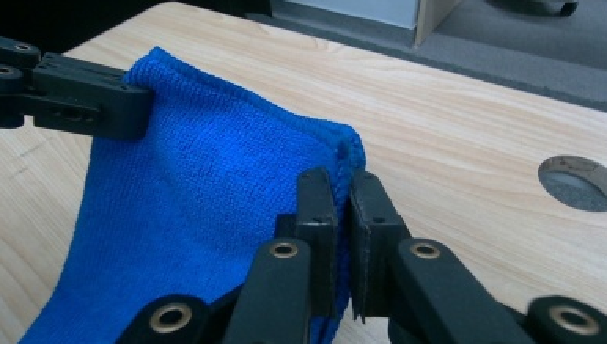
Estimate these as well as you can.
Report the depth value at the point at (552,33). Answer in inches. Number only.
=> 52.9
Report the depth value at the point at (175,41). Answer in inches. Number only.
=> 16.7
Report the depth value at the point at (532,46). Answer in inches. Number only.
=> 51.3
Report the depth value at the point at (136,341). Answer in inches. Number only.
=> 2.0
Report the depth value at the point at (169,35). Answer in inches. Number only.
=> 17.2
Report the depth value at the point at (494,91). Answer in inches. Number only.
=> 11.7
